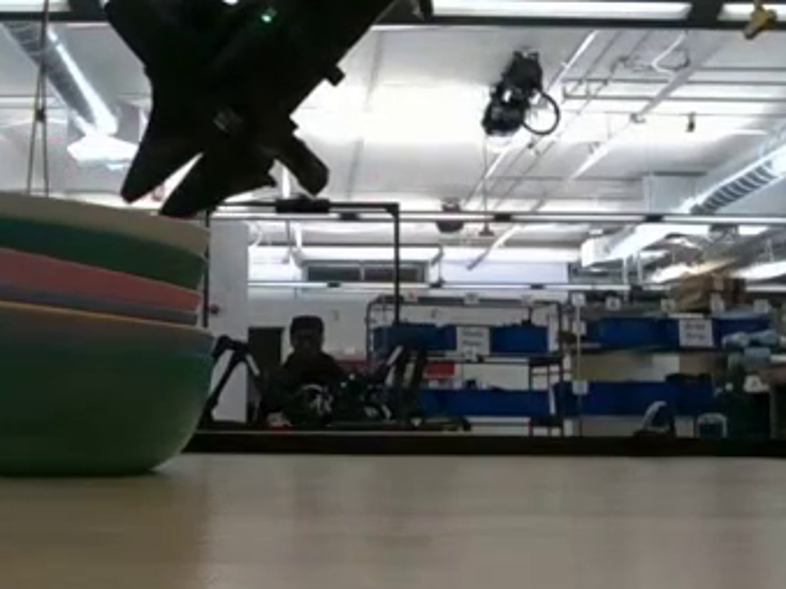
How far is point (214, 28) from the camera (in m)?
0.450
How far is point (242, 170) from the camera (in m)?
0.481
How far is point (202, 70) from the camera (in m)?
0.396
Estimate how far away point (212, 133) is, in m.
0.432
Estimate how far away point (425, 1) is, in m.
0.431
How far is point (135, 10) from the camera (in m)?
0.389
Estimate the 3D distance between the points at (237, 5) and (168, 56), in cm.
9.7
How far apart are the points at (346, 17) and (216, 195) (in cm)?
13.4
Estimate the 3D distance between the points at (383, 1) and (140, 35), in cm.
14.6
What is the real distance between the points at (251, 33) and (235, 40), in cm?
1.2
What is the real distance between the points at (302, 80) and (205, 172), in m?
0.091
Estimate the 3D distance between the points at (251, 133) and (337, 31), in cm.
8.6
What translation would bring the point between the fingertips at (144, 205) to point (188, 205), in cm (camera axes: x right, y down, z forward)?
2.8, -0.1, 0.4
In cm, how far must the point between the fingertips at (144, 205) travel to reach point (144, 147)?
4.1
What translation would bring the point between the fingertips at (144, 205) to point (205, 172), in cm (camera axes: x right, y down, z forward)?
3.7, -2.2, 0.8
